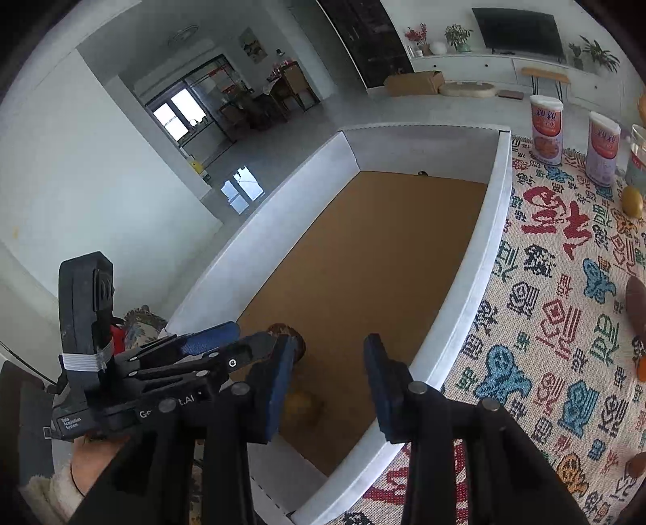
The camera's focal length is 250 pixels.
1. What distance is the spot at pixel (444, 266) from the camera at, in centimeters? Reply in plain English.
From where the picture was taken, the spot at pixel (444, 266) is about 27.3 centimeters away.
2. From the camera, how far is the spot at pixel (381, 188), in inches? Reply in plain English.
In this image, the depth of the spot at pixel (381, 188) is roughly 16.0 inches.
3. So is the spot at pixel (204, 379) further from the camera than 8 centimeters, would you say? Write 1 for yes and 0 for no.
1
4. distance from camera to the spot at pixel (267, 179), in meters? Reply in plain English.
From where the picture was taken, the spot at pixel (267, 179) is about 2.193 meters away.
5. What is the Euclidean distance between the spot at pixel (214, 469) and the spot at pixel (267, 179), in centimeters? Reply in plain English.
The spot at pixel (214, 469) and the spot at pixel (267, 179) are 242.7 centimeters apart.
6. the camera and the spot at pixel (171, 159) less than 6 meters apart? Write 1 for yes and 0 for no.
1
